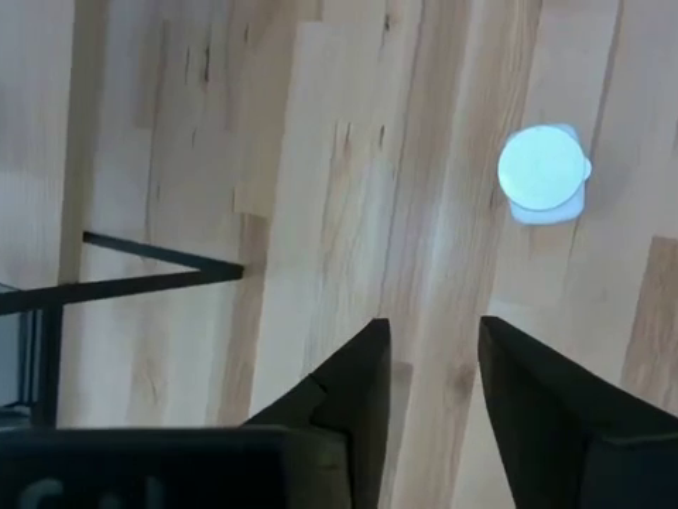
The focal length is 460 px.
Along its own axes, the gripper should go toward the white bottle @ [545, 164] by two inches right and one inch up.
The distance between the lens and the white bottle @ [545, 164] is eight inches.
